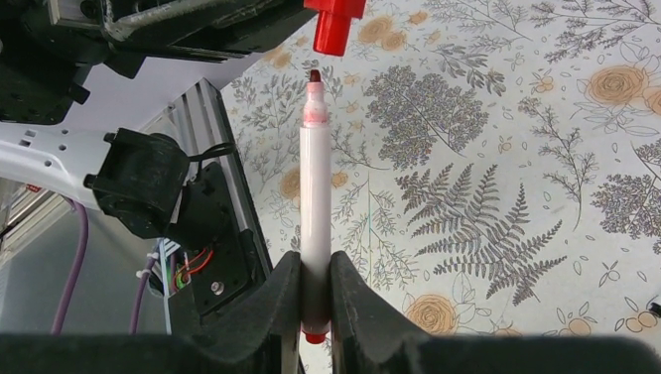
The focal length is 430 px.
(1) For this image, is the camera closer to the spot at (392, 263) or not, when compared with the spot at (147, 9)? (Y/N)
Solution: N
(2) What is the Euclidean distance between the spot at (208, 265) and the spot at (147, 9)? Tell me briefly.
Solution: 35.4 cm or so.
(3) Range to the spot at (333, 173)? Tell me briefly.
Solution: The spot at (333, 173) sits about 45.1 cm away.
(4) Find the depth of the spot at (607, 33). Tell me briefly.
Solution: About 37.6 cm from the camera.
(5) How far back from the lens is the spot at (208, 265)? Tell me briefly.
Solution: The camera is 45.8 cm from the spot at (208, 265).
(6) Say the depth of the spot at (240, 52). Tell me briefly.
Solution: It's roughly 17.3 cm from the lens.
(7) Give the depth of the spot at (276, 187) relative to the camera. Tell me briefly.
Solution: Somewhere near 48.1 cm.
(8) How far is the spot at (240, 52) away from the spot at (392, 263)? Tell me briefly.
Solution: Somewhere around 24.2 cm.
